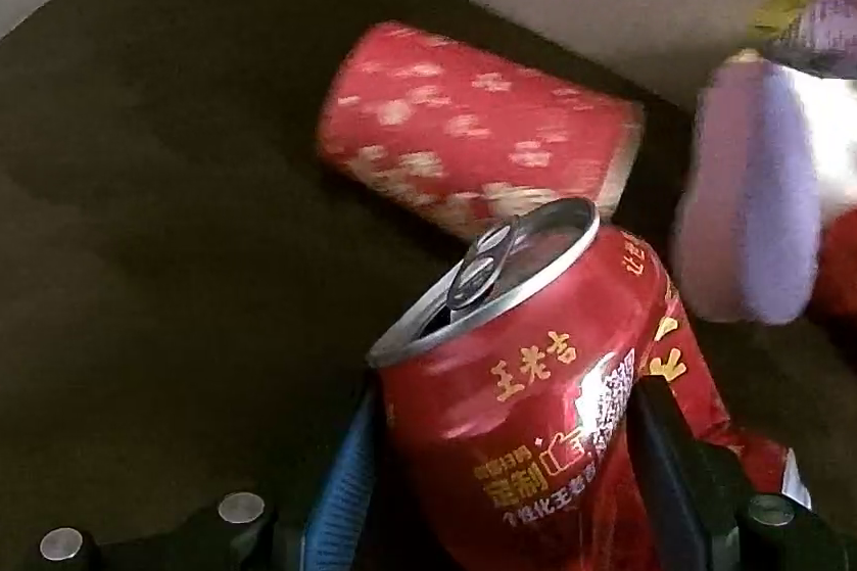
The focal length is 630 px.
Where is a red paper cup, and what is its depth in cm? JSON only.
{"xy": [472, 136], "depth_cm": 16.4}
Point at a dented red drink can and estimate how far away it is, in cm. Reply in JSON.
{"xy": [554, 412], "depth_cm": 9.2}
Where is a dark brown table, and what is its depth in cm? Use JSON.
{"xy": [43, 248], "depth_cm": 13.7}
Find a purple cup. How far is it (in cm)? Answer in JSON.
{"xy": [748, 197], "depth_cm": 22.0}
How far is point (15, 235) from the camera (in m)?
0.135
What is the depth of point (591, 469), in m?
0.096
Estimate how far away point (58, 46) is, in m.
0.179
